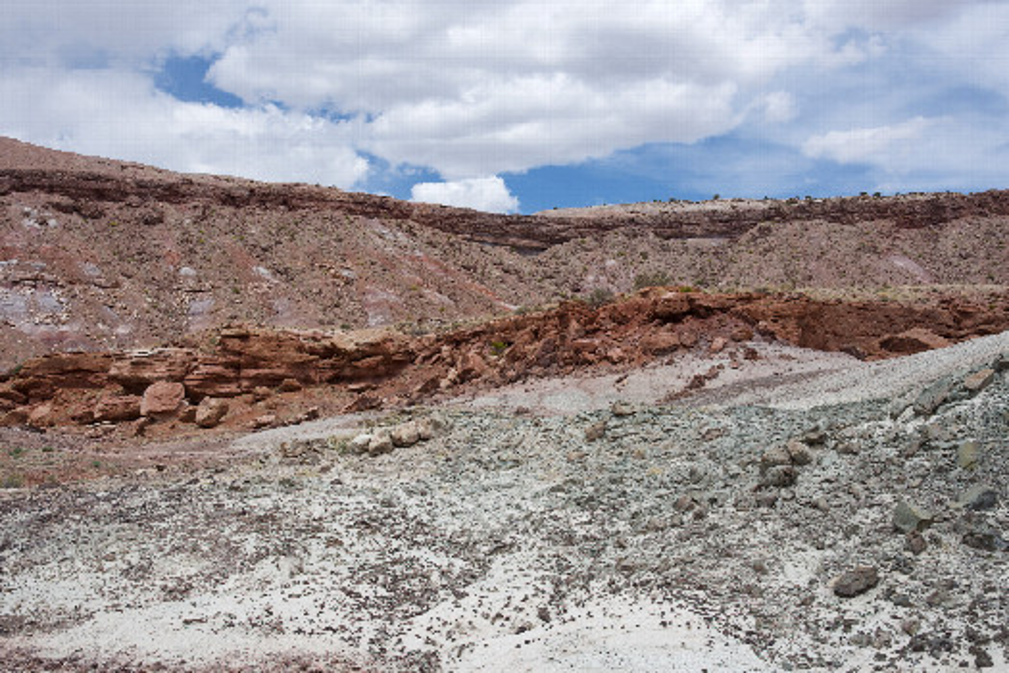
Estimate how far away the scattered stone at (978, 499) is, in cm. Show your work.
Endpoints: (959, 498), (997, 498)
True size: about 36.0 cm
Size in the image = 997 - 959 = 38 px
Focal length: about 790 px
Distance = focal length * true size / size in the image = 790 * 36.0 / 38 = 748.4 cm
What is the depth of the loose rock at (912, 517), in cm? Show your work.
Endpoints: (892, 517), (932, 517)
True size: about 38.5 cm
Size in the image = 932 - 892 = 40 px
Distance = focal length * true size / size in the image = 790 * 38.5 / 40 = 760.4 cm
